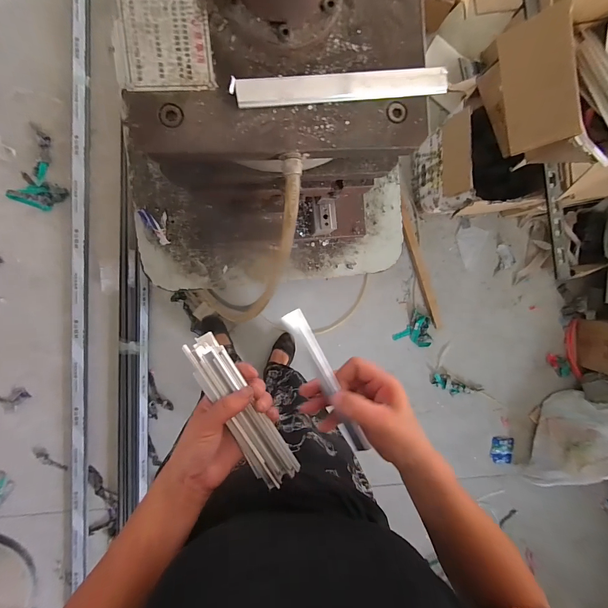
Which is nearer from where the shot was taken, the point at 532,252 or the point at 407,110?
the point at 407,110

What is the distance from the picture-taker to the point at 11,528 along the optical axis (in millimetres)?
1338

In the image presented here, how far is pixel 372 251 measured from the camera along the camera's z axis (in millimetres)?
536

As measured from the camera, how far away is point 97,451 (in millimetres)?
1332

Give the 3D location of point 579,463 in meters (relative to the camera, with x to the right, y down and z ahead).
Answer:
(1.225, 0.709, 1.436)

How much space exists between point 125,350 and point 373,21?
132.7 cm

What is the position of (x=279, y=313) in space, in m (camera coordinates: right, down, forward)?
(-0.105, 0.040, 1.370)

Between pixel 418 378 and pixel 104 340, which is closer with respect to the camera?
pixel 104 340

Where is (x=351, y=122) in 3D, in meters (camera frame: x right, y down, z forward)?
(0.037, -0.140, 0.248)

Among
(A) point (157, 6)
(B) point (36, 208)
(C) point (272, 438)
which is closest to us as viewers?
(A) point (157, 6)

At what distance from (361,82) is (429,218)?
139.7 centimetres

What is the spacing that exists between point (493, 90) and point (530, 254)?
82.6 cm

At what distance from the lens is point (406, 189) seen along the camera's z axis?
148.8cm

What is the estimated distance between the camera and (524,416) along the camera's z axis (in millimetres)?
1590

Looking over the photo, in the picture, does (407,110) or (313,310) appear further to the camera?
(313,310)

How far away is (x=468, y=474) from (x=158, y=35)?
1.905 meters

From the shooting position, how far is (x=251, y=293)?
1.332 meters

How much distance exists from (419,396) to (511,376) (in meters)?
0.477

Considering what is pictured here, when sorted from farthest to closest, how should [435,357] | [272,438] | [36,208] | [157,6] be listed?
[435,357], [36,208], [272,438], [157,6]

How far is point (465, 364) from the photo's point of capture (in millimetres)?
1517

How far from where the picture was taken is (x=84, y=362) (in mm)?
1271

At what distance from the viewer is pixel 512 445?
1570 millimetres

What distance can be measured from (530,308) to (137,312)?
70.15 inches
